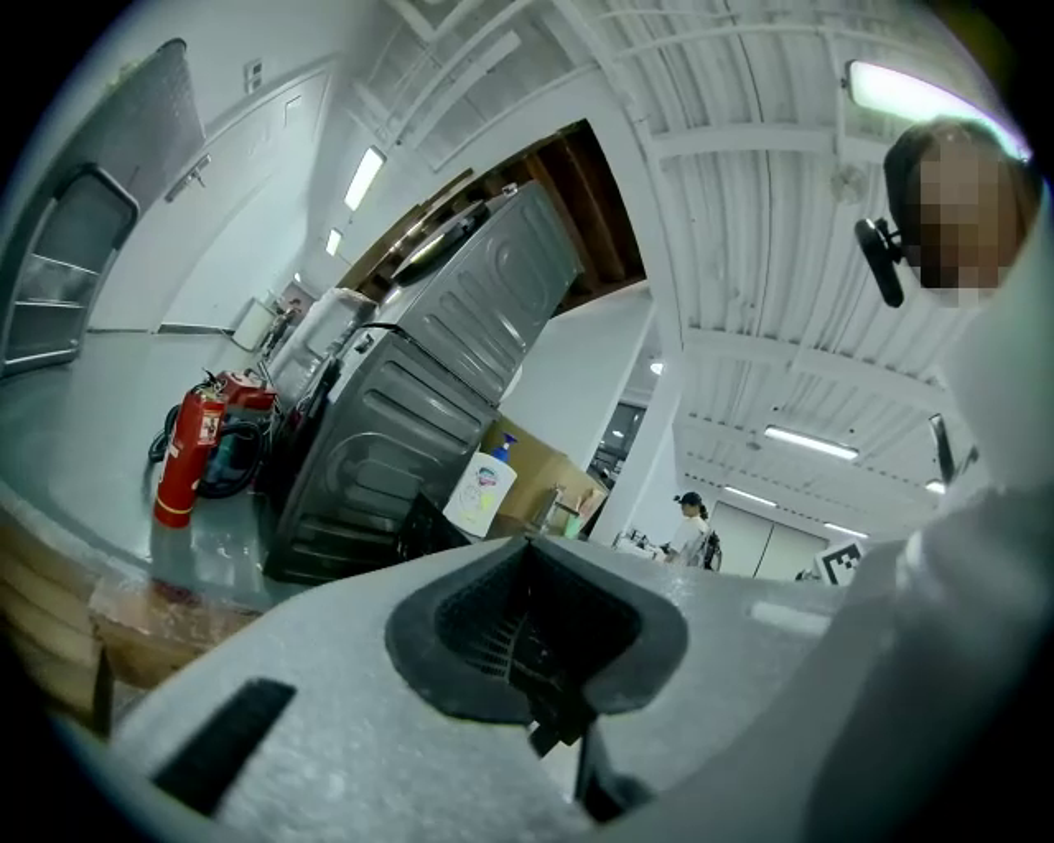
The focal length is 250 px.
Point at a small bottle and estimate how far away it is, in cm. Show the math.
Pixel: (488, 478)
Edge pixels: (461, 527), (510, 435)
Size in pixels = √((510 − 461)² + (527 − 435)²) = 104 px
Real size ≈ 20.0 cm
Depth = focal length × real size / size in pixels = 250 × 20.0 / 104 = 48.1 cm
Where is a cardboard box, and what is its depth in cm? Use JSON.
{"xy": [539, 466], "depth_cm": 98.3}
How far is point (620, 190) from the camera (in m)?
1.16
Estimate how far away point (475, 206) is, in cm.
72.8
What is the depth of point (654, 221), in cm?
125.0
